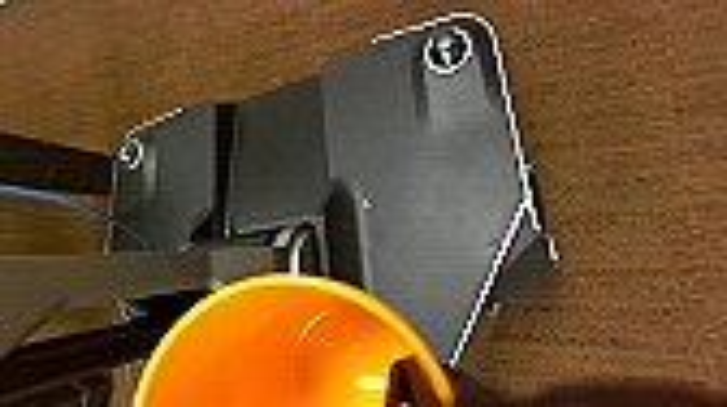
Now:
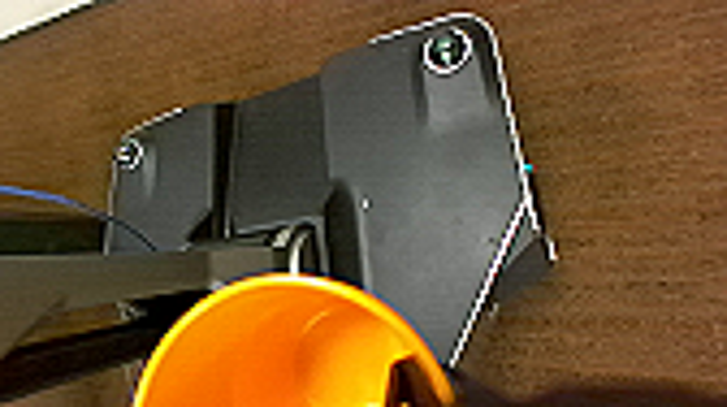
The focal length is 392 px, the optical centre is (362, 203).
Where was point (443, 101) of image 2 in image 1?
[443, 101]
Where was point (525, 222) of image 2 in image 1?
[525, 222]
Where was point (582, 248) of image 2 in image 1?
[583, 247]
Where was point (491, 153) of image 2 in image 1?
[491, 153]
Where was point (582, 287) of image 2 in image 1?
[584, 287]
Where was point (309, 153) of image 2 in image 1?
[309, 153]
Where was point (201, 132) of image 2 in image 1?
[201, 132]
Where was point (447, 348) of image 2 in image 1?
[448, 348]
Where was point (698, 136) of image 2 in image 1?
[701, 134]
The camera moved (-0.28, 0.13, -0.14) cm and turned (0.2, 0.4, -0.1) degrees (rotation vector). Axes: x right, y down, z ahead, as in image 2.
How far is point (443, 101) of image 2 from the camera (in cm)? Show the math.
Same point in image 1: (443, 101)
Lens distortion: small
With the camera's turn undone = (443, 101) rotated by (-0.2, -0.4, 0.1) degrees = (440, 103)
Disparity in x = 440 − 443 = -3 px, too small to triangulate
Depth ≈ 46.0 cm
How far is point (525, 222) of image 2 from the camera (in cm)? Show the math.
Same point in image 1: (525, 222)
Lens distortion: small
With the camera's turn undone = (525, 222) rotated by (-0.2, -0.4, 0.1) degrees = (522, 224)
Disparity in x = 522 − 525 = -3 px, too small to triangulate
Depth ≈ 40.6 cm
